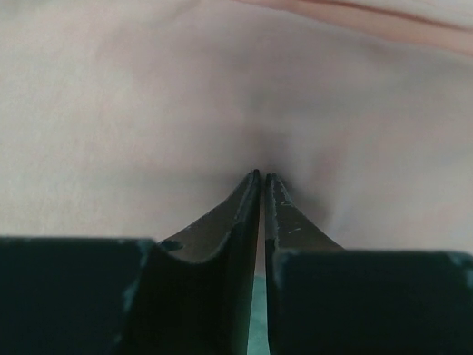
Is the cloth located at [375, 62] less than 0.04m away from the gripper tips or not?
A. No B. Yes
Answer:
A.
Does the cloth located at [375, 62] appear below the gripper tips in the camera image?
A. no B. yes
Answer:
A.
